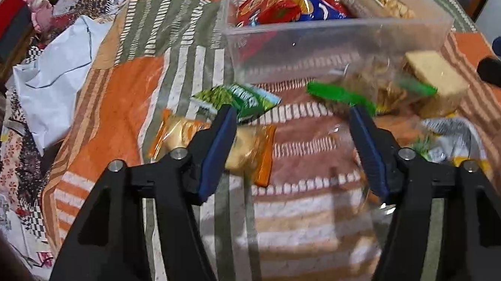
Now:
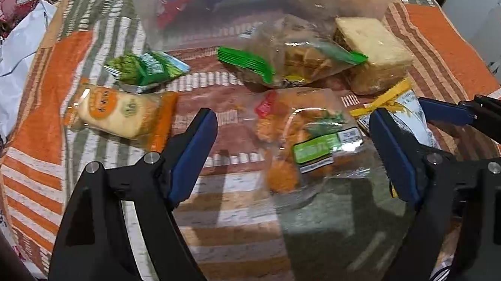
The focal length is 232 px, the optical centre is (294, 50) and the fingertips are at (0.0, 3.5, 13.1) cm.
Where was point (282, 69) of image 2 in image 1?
[375, 103]
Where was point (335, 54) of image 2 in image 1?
[412, 87]
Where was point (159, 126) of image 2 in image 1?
[263, 157]
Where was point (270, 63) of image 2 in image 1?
[369, 99]
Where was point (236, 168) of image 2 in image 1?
[335, 188]
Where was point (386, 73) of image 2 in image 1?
[449, 102]
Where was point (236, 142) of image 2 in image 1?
[334, 166]
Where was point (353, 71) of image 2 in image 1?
[423, 100]
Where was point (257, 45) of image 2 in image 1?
[351, 82]
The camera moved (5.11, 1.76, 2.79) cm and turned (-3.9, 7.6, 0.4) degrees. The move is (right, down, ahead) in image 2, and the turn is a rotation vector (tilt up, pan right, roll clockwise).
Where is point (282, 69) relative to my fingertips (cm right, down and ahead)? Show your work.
In image 1: (375, 103)
Lens distortion: too large to triangulate
Depth by eye ≈ 16.1 cm
Right of the camera = (x - centre x) · depth / focal length = (282 - 294) · 16.1 / 232 = -0.8 cm
Down from the camera = (y - centre y) · depth / focal length = (69 - 50) · 16.1 / 232 = 1.3 cm
From the fingertips = (right, down, depth) - fingertips = (-0.8, 1.3, 16.1) - (0.0, 3.5, 13.1) = (-0.8, -2.2, 3.0) cm
Would closing now pinch that exact spot? no
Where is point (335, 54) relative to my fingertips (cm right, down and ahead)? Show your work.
In image 1: (412, 87)
Lens distortion: too large to triangulate
Depth by eye ≈ 18.1 cm
Right of the camera = (x - centre x) · depth / focal length = (335 - 294) · 18.1 / 232 = 3.2 cm
Down from the camera = (y - centre y) · depth / focal length = (54 - 50) · 18.1 / 232 = 0.3 cm
From the fingertips = (right, down, depth) - fingertips = (3.2, 0.3, 18.1) - (0.0, 3.5, 13.1) = (3.2, -3.2, 5.0) cm
Would closing now pinch that exact spot? no
